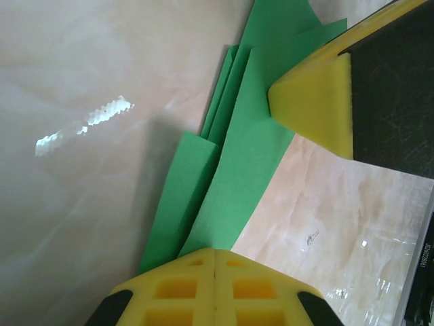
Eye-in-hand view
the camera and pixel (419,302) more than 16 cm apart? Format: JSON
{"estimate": true}

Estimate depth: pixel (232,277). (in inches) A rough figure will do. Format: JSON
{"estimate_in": 3}

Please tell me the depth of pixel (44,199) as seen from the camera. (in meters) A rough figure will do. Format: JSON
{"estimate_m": 0.06}

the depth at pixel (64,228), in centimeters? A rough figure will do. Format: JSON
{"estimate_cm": 6}

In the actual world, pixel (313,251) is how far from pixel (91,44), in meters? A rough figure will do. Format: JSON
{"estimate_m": 0.15}

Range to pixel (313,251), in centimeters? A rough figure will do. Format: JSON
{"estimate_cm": 15}

